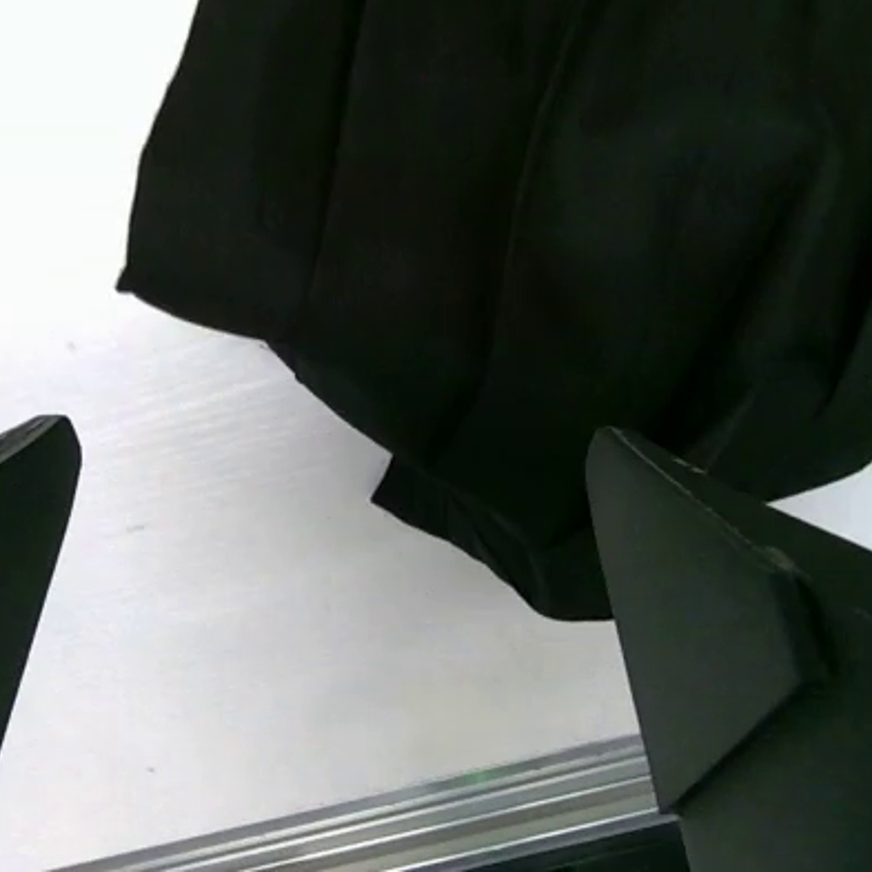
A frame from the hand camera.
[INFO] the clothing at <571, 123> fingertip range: 20.3 cm.
